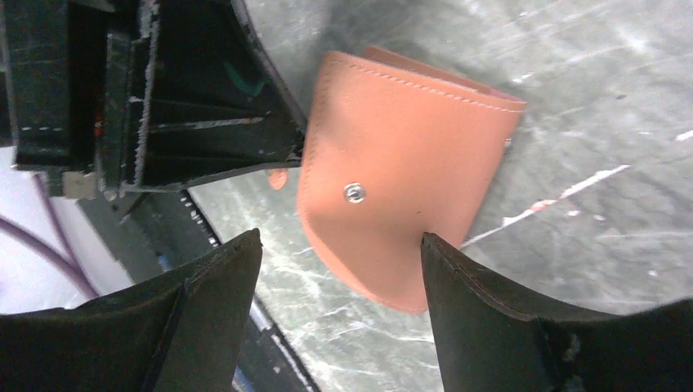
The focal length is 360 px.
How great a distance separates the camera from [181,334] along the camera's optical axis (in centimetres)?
8.1

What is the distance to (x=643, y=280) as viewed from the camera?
0.140 m

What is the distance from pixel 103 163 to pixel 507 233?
0.155m

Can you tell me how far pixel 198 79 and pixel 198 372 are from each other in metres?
0.085

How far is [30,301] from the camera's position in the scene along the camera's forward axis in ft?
1.492

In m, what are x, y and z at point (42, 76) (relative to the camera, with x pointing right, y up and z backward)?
(-0.069, 0.026, -0.078)

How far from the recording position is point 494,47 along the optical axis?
141 millimetres

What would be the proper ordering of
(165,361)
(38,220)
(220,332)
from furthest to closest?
(38,220)
(220,332)
(165,361)

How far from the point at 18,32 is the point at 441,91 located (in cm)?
11.5

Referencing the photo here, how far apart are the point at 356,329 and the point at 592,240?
0.135 meters

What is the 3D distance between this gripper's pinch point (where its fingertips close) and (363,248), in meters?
0.015

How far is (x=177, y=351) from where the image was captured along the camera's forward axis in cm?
7.9

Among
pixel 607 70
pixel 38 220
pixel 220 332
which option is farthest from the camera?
pixel 38 220

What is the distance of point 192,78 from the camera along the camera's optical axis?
111mm

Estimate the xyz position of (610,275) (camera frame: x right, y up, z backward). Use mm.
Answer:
(106, -34, -145)

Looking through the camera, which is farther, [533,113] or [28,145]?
[533,113]

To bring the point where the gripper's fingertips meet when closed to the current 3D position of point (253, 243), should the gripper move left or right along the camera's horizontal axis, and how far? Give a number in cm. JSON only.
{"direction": "left", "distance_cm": 3.3}

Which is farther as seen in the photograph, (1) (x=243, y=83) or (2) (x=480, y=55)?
(2) (x=480, y=55)

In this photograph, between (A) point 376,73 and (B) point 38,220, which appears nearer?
(A) point 376,73

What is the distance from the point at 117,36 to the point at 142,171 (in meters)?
0.042

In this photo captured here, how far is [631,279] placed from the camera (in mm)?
142

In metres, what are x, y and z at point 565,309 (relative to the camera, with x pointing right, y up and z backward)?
(0.042, -0.022, -0.069)

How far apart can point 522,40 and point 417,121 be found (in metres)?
0.053

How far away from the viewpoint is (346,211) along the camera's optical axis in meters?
0.154

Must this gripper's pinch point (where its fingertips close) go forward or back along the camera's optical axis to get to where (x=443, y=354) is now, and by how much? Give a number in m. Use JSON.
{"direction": "back", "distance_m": 0.039}

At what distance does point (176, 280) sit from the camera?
0.295 ft

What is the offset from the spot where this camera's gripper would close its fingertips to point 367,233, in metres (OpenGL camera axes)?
(0.012, 0.002, -0.006)
